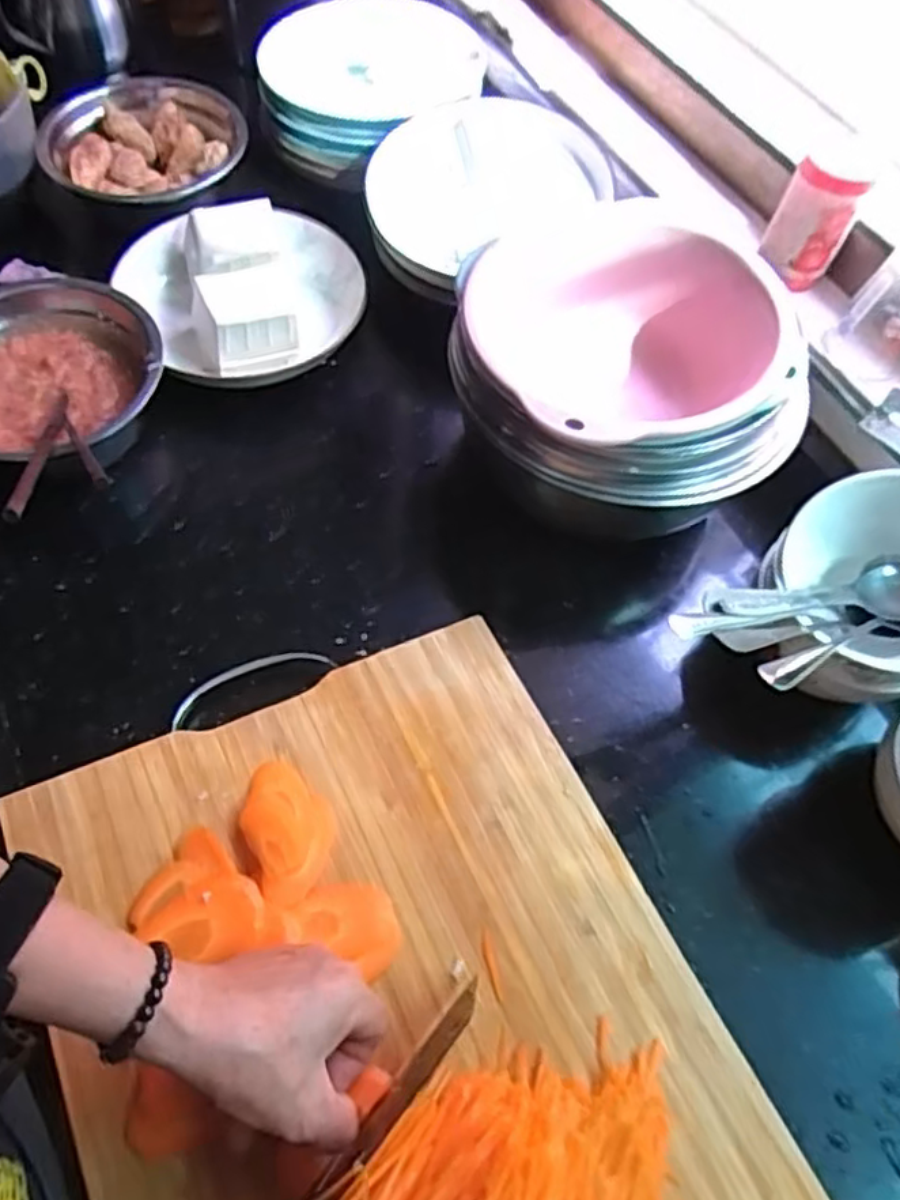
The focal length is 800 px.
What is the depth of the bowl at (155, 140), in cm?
70.0
